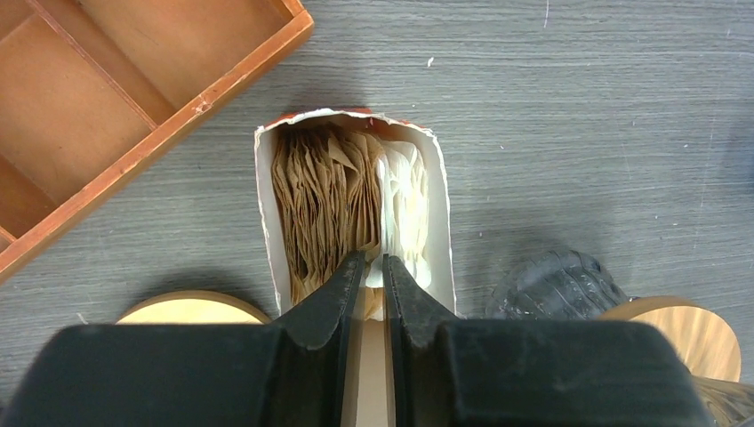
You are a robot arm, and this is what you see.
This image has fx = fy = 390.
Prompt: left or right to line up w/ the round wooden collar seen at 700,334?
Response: right

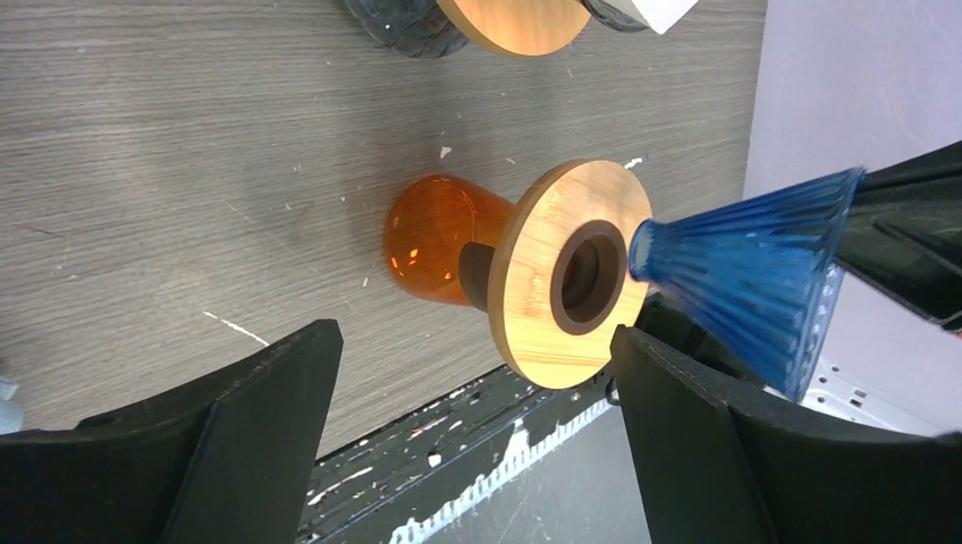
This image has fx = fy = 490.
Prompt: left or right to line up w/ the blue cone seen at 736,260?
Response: right

